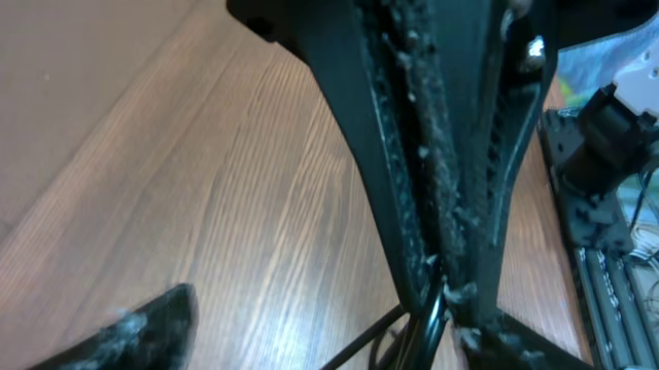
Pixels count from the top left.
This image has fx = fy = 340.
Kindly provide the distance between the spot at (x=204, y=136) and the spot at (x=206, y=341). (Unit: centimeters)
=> 32.6
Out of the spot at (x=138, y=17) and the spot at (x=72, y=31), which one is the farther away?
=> spot at (x=138, y=17)
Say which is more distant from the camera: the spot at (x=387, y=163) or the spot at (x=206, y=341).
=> spot at (x=206, y=341)
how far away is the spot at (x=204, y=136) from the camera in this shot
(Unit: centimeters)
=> 55.9
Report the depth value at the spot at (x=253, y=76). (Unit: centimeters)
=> 64.6
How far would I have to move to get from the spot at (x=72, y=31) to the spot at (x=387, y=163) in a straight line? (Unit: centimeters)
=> 66.0
